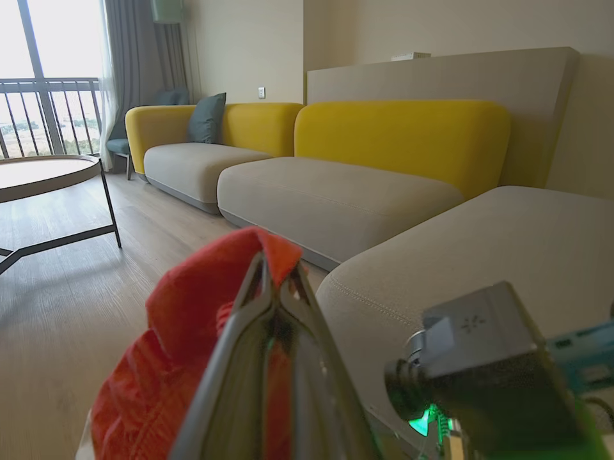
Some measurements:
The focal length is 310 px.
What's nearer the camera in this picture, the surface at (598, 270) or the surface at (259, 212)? the surface at (598, 270)
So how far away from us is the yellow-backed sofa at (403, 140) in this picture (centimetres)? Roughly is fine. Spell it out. one hundred forty-four centimetres
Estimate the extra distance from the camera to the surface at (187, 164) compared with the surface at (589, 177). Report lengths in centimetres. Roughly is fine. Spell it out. forty-nine centimetres
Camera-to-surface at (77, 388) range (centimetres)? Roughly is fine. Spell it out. seventy-eight centimetres
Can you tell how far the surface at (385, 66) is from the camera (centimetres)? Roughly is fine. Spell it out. one hundred seventy-one centimetres
